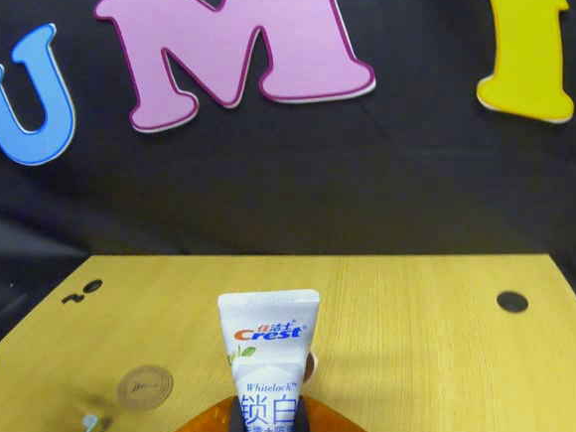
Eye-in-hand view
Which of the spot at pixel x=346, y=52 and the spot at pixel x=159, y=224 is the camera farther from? the spot at pixel x=159, y=224
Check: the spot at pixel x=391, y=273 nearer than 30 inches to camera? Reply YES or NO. YES
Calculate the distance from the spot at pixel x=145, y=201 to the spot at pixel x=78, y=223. 9 inches
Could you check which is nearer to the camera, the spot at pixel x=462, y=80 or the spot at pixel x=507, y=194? the spot at pixel x=462, y=80
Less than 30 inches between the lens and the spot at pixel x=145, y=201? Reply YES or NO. YES
